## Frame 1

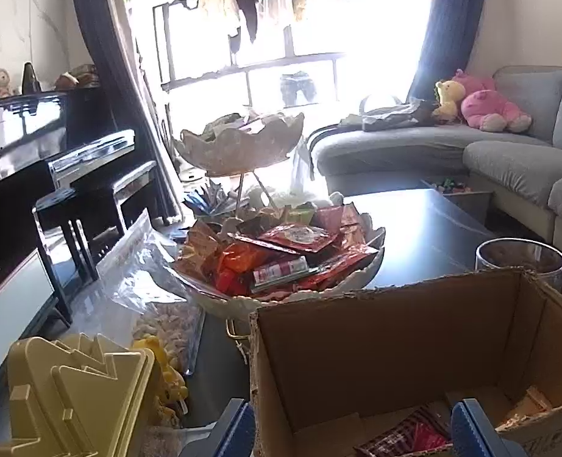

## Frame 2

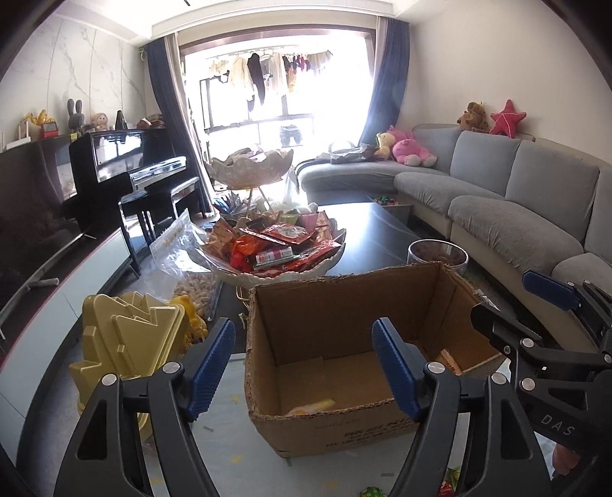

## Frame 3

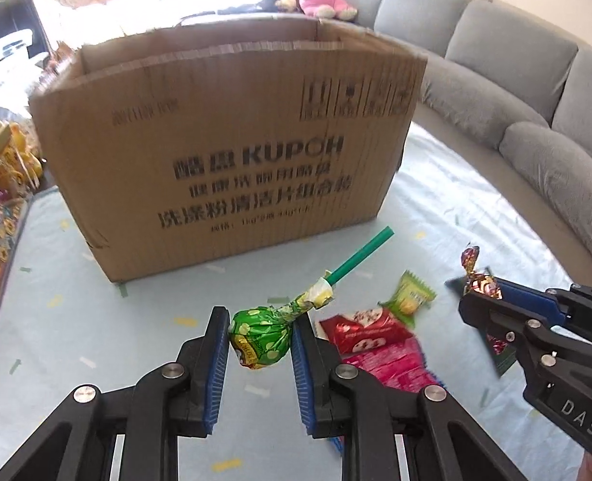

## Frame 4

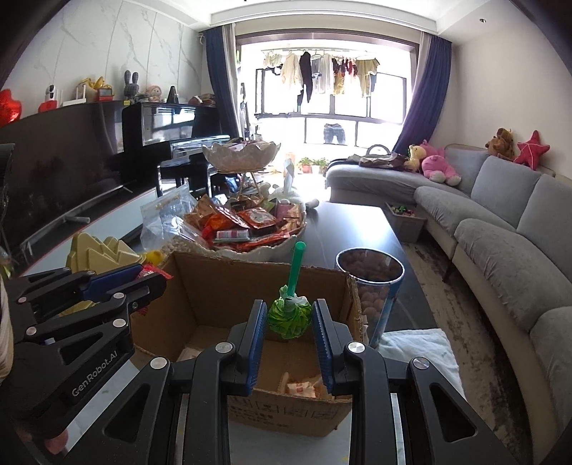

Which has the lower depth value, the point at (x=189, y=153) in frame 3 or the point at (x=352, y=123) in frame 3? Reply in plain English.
the point at (x=189, y=153) in frame 3
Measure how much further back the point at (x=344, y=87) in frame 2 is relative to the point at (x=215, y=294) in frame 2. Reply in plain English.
The point at (x=344, y=87) in frame 2 sits 240.8 cm further back.
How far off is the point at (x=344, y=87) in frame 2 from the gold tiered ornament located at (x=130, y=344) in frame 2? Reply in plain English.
My estimate is 395.2 cm.
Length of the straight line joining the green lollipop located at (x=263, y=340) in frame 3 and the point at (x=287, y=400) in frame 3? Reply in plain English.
Roughly 7.2 cm.
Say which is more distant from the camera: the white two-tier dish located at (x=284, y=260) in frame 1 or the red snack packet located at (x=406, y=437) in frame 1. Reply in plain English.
The white two-tier dish, by depth.
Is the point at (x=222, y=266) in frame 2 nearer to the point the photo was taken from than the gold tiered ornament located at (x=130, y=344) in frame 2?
nope
